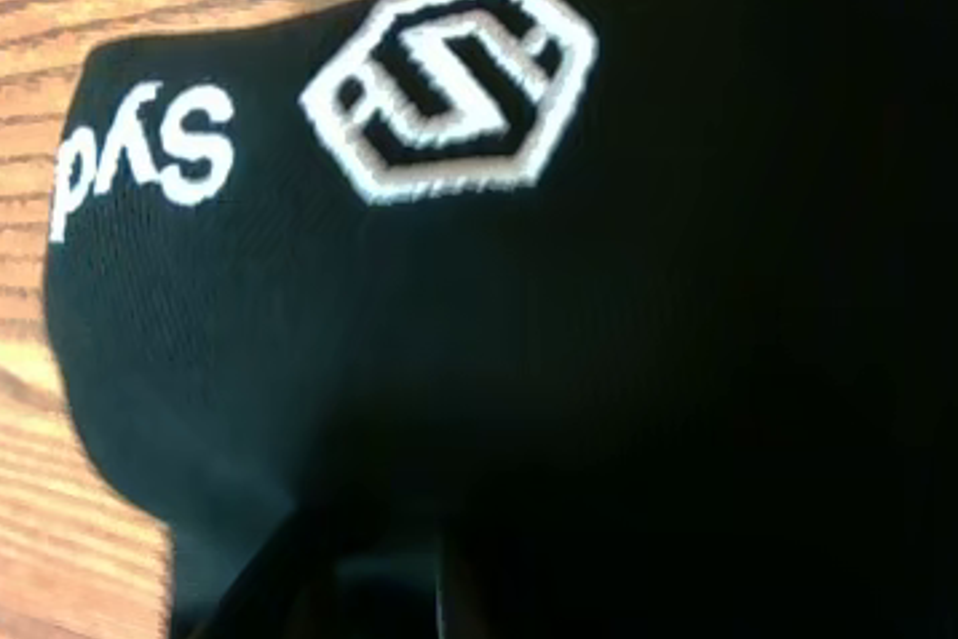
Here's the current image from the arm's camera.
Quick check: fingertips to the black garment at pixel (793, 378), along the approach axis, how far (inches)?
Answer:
About 0.6 inches.
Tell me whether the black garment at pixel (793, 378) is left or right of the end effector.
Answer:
Right.
